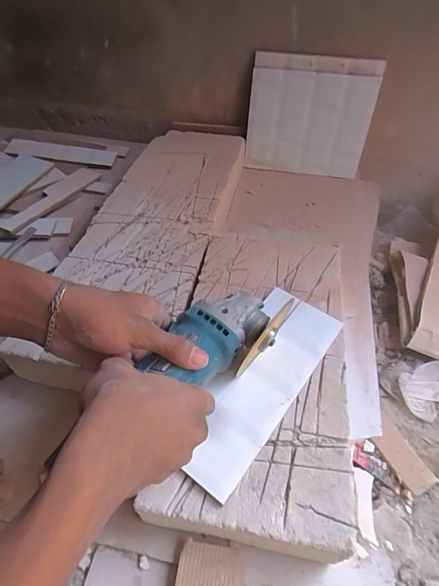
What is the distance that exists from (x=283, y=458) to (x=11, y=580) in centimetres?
24.6

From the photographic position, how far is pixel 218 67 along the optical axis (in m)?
0.813

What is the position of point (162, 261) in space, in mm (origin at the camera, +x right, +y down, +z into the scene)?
(-84, -46, 530)

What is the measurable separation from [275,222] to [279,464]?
465 mm

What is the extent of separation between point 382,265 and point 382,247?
0.079m

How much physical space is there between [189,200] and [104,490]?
0.500 metres

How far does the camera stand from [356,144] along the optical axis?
0.768 meters

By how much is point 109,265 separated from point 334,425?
1.181 ft

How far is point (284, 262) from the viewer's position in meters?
0.531

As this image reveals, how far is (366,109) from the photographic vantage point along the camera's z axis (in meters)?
0.717

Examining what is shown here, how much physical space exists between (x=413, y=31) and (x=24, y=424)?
34.70 inches

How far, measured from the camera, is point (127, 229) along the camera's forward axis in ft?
1.886

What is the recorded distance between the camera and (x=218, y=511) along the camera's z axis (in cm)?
32.6

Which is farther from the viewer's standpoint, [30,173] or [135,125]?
[135,125]

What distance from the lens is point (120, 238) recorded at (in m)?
0.559

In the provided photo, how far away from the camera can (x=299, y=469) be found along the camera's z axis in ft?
1.154

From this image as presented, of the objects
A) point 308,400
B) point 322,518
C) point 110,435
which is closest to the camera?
point 110,435

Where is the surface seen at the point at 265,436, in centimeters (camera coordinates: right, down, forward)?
(4.5, 14.1, 36.0)

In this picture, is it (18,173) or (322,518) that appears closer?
(322,518)

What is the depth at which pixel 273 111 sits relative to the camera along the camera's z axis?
738mm

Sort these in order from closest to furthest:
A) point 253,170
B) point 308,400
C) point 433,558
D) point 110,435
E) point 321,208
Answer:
point 110,435, point 308,400, point 433,558, point 321,208, point 253,170

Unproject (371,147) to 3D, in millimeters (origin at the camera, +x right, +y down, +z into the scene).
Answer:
(337, -322, 809)
